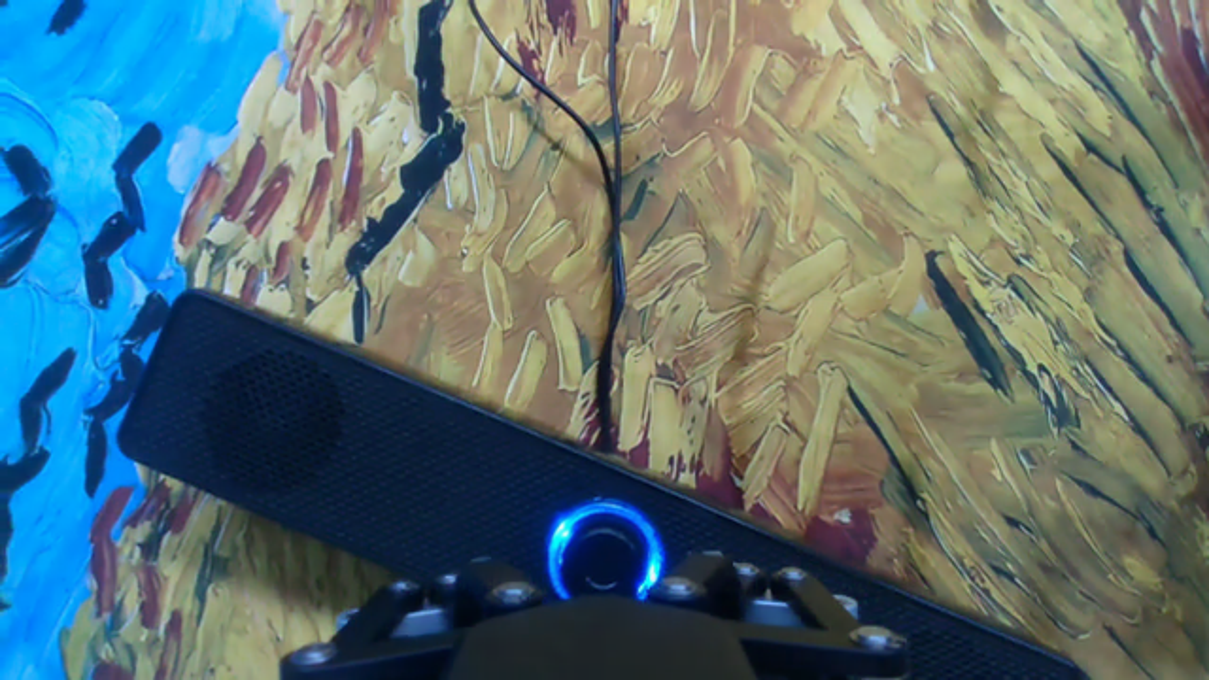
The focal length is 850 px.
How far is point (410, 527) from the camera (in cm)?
26.3
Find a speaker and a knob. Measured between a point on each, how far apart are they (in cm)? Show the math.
Speaker: pixel (305, 433), depth ≈ 26.4 cm
Knob: pixel (607, 550), depth ≈ 26.1 cm
Gap in the image plane ≈ 10.0 cm
Depth gap = 26.4 - 26.1 = 0.3 cm
Total distance = √(gap in the image plane² + depth gap²) = √(10.0² + 0.3²) = 10.0 cm
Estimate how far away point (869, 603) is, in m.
0.252
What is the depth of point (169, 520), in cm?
31.3
